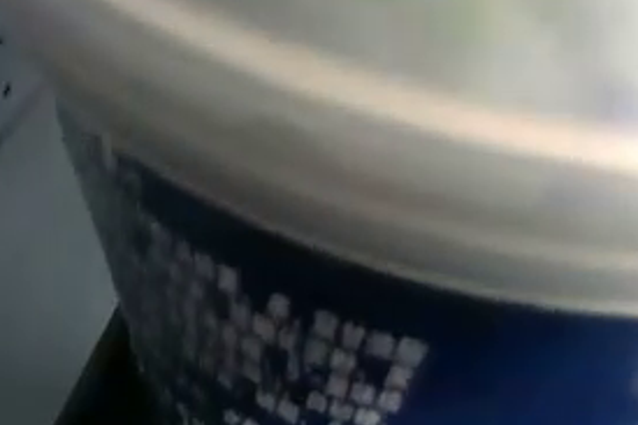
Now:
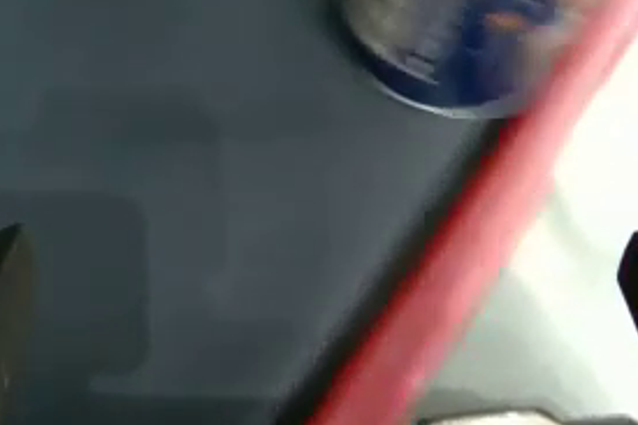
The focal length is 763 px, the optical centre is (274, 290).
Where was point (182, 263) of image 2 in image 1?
out of view
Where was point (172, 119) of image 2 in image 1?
out of view
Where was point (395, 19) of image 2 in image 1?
out of view
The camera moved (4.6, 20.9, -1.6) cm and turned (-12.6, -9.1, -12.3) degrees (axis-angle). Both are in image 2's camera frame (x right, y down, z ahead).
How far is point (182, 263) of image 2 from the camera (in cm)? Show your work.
Same point in image 1: out of view, so can't triangulate
Depth by eye ≈ 19.0 cm
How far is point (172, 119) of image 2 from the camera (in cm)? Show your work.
Same point in image 1: out of view, so can't triangulate
Depth by eye ≈ 20.2 cm
